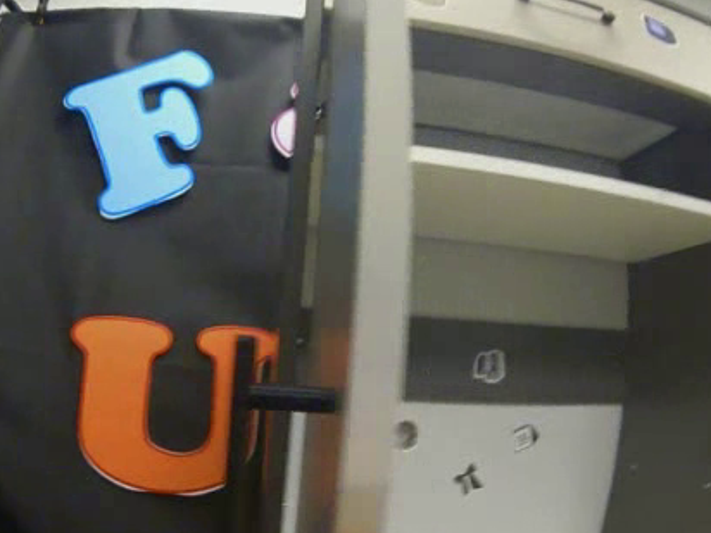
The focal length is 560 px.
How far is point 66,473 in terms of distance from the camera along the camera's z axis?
60.9cm

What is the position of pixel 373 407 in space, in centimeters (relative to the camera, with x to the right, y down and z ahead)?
(0.6, 5.1, 16.9)

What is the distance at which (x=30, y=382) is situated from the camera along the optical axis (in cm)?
62.7

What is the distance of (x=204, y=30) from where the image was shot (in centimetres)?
81.7

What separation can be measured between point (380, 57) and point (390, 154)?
0.046m

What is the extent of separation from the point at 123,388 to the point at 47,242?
10.23 inches

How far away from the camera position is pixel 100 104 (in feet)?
2.464

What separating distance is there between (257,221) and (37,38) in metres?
0.564

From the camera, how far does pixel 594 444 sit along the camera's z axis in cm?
54.2

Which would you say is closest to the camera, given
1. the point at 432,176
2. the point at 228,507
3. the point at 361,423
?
the point at 361,423

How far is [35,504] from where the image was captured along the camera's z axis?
1.911ft

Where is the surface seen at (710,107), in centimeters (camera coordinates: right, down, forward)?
(35.3, -18.6, 44.4)

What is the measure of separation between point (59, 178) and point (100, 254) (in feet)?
0.502

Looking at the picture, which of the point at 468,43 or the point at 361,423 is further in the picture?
the point at 468,43

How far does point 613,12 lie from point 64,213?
2.410 ft

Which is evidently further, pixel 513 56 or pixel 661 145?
pixel 661 145

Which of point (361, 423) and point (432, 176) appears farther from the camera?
point (432, 176)

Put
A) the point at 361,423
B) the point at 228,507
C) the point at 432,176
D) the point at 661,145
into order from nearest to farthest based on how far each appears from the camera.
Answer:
1. the point at 361,423
2. the point at 432,176
3. the point at 661,145
4. the point at 228,507

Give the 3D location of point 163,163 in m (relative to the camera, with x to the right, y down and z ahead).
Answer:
(-0.269, -0.173, 0.742)

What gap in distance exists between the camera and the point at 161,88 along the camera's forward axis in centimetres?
78.1

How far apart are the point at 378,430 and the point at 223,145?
0.674 m

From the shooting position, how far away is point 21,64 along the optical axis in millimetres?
736

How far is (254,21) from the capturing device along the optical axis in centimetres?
83.0
